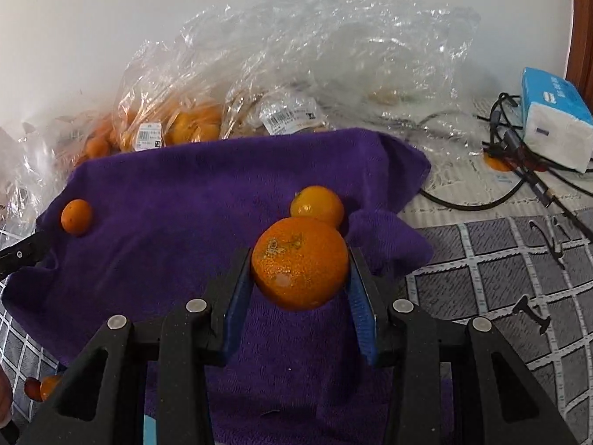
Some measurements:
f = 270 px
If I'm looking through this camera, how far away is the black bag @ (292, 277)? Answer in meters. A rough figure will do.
not in frame

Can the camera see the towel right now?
yep

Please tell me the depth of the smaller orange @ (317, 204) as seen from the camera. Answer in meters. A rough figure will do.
~0.16 meters

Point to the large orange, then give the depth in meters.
(299, 262), 0.10 meters

